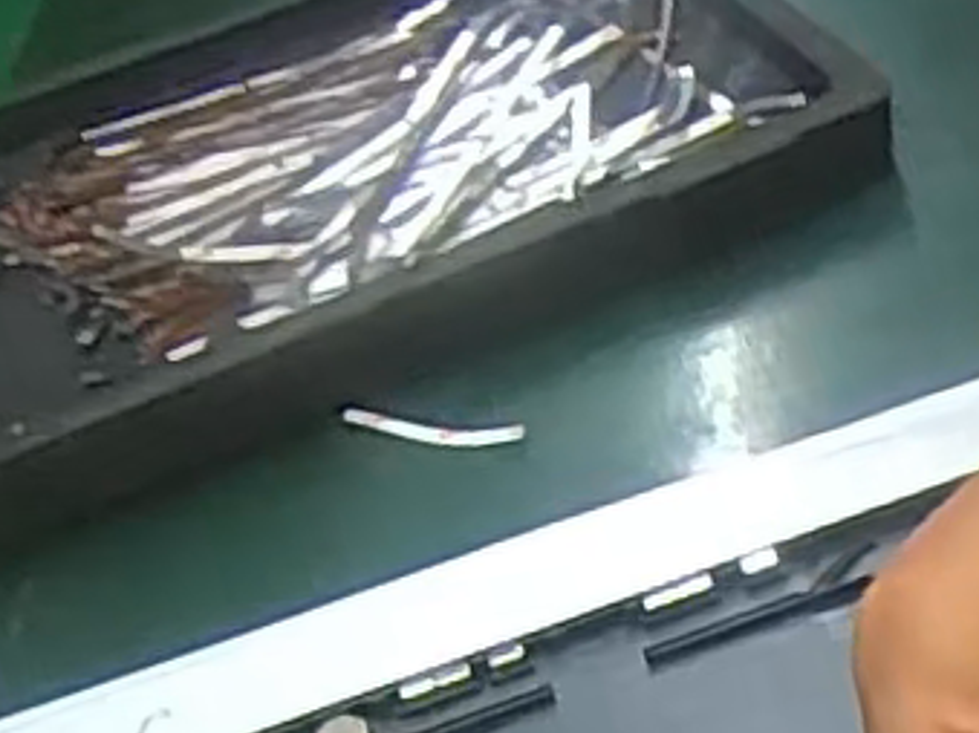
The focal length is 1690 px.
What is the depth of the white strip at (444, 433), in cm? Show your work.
Opposite edges: (340, 422), (524, 440)
Real size: about 4.1 cm
Apparent size = sqrt((524 - 340)^2 + (440 - 422)^2) = 185 px
Depth = focal length * real size / apparent size = 1690 * 4.1 / 185 = 37.5 cm
